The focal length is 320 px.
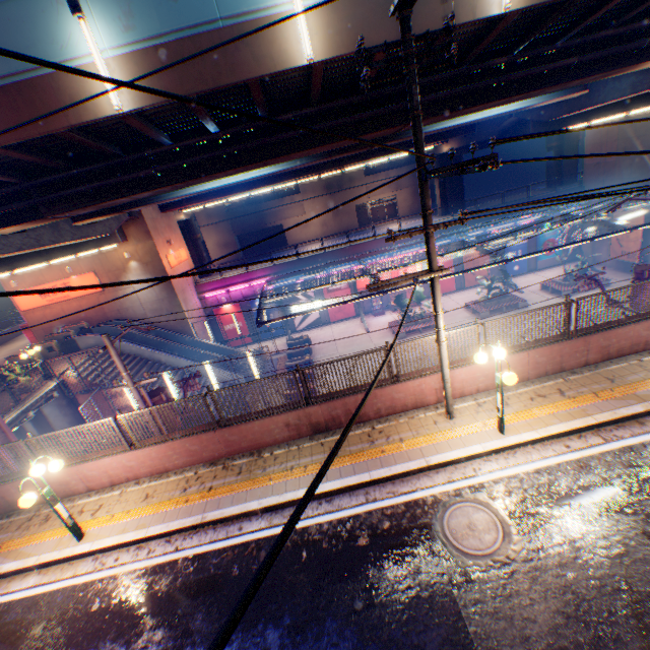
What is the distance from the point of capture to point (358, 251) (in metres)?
30.8

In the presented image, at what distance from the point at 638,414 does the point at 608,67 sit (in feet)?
41.2

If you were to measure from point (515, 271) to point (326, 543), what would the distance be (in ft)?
111

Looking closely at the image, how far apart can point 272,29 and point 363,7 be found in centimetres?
226

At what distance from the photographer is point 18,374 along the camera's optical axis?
17.8 m

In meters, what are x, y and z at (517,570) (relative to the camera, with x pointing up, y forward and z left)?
(-4.18, 5.54, -3.28)

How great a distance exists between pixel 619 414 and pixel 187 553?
10458 millimetres

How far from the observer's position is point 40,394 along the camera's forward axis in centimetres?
1762

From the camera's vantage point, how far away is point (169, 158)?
1167cm

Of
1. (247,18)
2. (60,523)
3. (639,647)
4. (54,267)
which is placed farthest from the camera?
(54,267)

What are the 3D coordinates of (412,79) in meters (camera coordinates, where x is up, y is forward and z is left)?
(4.47, 5.92, -1.60)

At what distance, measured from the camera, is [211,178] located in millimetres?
12742

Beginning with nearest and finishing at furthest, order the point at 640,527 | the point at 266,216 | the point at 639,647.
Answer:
the point at 639,647 → the point at 640,527 → the point at 266,216

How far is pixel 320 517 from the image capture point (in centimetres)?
730

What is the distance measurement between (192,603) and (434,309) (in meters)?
7.84

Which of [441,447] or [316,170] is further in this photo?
[316,170]

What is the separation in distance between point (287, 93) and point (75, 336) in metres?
22.2

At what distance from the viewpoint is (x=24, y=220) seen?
12.0 meters

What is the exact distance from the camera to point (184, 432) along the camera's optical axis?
9.02m

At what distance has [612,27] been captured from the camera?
439 inches

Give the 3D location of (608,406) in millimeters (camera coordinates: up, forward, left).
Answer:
(-2000, 7949, -6943)

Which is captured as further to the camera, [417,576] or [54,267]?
[54,267]

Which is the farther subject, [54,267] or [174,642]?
[54,267]
